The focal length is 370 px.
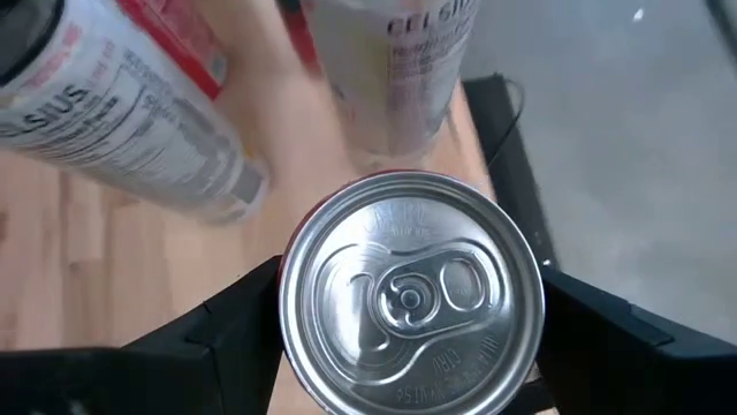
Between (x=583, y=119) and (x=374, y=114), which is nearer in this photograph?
(x=374, y=114)

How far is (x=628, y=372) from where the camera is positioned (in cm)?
6.4

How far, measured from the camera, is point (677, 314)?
45.79 inches

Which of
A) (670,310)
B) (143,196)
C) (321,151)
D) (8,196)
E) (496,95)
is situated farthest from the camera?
(670,310)

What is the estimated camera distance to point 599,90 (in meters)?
1.33

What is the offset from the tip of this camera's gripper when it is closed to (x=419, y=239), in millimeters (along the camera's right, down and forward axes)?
(0, -11, -23)

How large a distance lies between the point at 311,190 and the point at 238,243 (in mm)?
56

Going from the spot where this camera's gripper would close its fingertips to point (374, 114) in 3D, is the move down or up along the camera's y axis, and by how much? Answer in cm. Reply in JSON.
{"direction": "up", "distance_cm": 5.5}

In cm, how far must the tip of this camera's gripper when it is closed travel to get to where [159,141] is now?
10.1

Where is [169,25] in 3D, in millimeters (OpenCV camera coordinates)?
(-106, -94, 192)

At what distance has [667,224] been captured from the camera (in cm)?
122.2

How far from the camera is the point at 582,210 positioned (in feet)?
4.10

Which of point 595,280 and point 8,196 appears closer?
point 8,196

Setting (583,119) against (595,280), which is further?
(583,119)

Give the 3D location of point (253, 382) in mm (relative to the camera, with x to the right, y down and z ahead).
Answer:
(-25, 36, 77)

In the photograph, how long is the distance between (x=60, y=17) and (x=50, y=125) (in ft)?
0.09

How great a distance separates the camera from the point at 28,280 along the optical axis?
1.252ft

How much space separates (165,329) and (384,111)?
0.345 ft

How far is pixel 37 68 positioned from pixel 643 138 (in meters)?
1.58

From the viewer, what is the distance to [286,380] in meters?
0.21

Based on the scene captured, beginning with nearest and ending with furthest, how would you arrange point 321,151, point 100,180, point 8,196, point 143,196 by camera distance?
1. point 100,180
2. point 143,196
3. point 321,151
4. point 8,196

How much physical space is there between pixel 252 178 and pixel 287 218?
0.03 metres

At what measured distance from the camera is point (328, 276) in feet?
0.27

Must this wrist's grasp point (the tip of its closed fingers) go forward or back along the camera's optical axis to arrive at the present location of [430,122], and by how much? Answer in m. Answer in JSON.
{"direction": "forward", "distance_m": 0.057}

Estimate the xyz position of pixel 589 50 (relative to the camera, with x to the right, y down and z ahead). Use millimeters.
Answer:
(791, -580, 1365)

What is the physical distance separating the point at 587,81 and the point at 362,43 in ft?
4.96

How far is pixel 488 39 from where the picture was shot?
1.39 metres
